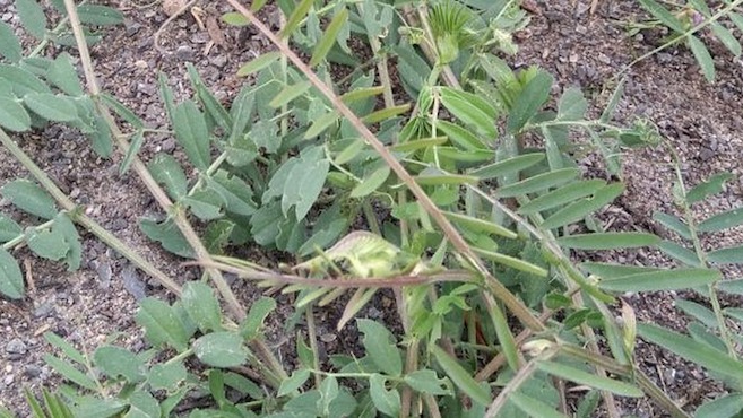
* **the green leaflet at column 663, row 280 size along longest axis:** 2.8 cm
